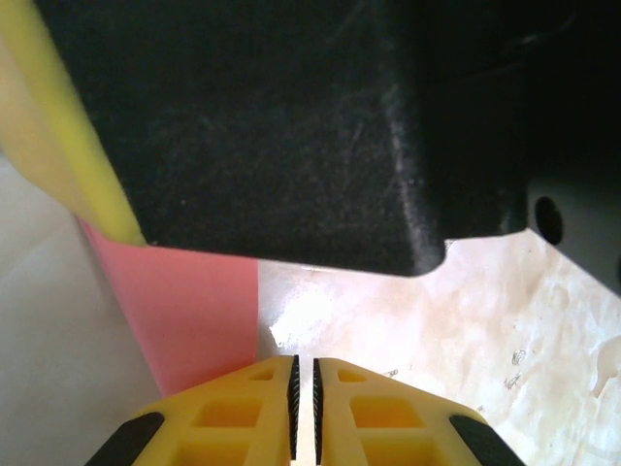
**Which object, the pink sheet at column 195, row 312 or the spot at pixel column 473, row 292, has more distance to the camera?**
the spot at pixel column 473, row 292

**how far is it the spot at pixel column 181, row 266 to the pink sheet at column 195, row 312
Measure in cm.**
~1.1cm

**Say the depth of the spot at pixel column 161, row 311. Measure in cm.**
~8.2cm

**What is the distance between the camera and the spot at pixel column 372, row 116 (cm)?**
~3.6cm

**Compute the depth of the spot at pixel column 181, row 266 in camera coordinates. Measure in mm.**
~83mm

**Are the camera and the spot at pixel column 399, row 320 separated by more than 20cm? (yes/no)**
no

